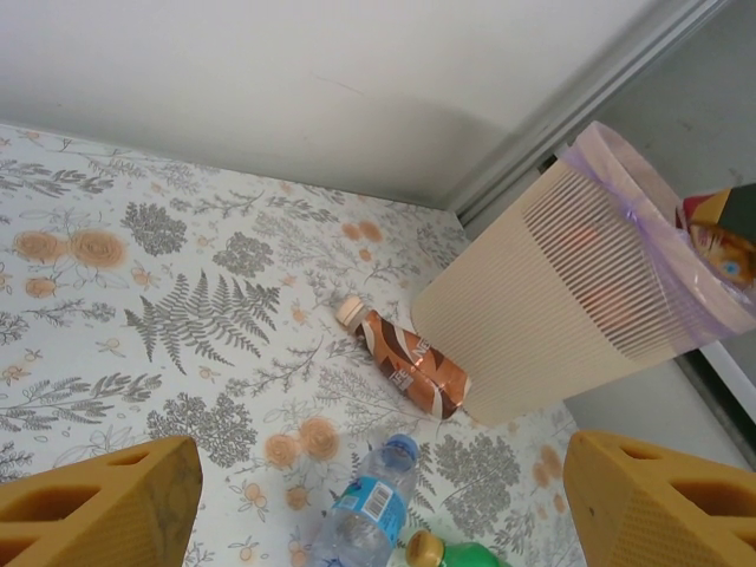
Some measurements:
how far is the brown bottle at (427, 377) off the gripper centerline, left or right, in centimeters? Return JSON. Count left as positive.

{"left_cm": -5.0}

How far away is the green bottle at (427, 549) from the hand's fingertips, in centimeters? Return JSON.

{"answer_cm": 33.5}

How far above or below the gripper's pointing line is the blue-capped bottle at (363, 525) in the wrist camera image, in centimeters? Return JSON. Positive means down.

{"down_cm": 21.5}

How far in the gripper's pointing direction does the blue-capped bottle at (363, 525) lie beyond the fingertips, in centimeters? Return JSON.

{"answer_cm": 14.7}

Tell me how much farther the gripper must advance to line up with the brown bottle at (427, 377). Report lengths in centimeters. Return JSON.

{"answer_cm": 32.5}

